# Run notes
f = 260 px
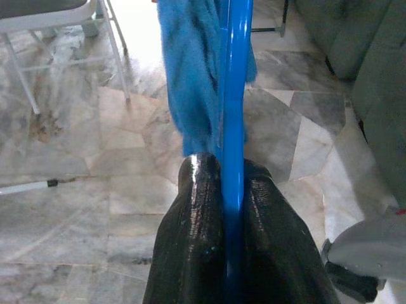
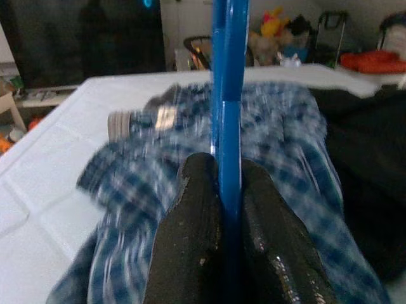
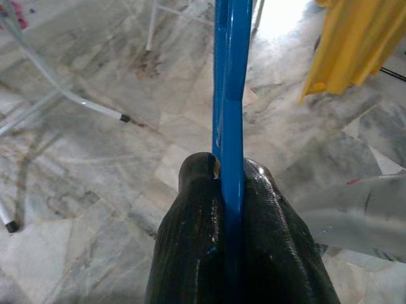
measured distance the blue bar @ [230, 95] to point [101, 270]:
789 mm
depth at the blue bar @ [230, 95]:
71 mm
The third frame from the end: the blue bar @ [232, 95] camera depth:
74 mm
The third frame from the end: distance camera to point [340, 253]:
390 mm
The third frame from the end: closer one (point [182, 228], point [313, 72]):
point [182, 228]
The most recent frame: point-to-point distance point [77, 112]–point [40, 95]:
167 mm
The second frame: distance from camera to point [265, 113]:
270 mm
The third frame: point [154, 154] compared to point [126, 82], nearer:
point [154, 154]
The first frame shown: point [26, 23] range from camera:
822 mm
